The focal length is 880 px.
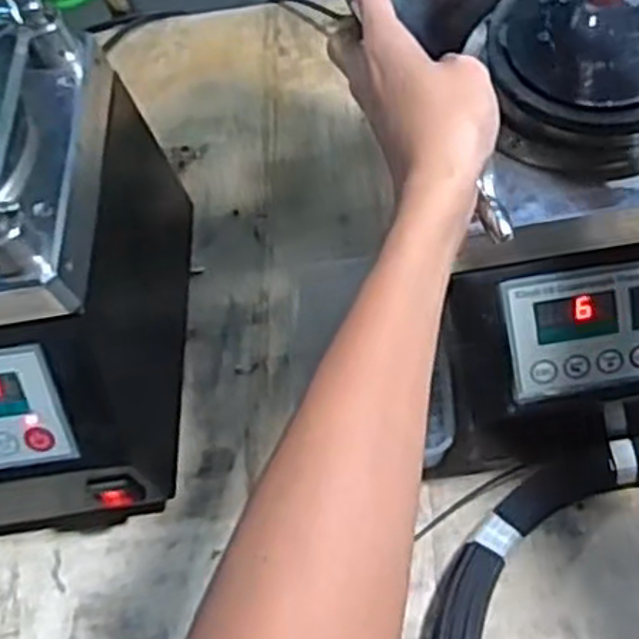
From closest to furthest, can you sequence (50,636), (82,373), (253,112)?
(82,373)
(50,636)
(253,112)

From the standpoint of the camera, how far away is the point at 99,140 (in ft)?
2.118

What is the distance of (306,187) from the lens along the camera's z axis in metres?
0.846

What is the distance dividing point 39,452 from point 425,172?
0.357 metres

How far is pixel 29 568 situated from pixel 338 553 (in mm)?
472

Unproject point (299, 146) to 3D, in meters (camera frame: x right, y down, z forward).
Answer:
(-0.015, -0.172, 0.874)

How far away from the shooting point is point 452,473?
0.678 meters

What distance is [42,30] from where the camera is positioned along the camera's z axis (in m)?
0.625

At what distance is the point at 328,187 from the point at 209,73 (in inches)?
9.05

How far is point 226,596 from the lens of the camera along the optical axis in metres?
0.321

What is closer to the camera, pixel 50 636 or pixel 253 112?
pixel 50 636

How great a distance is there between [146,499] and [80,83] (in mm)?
303

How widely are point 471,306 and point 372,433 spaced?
210 millimetres

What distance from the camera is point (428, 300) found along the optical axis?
0.392 m

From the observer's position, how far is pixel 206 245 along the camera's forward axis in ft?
2.766

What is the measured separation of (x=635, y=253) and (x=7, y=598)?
1.734ft

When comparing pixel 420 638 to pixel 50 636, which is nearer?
pixel 420 638

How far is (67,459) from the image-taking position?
2.096 feet

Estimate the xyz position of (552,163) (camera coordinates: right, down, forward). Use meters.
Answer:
(0.144, -0.097, 0.520)

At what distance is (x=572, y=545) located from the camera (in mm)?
629

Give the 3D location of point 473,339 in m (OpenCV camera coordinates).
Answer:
(0.101, 0.012, 0.559)

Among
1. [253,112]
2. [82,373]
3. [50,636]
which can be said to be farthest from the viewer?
[253,112]
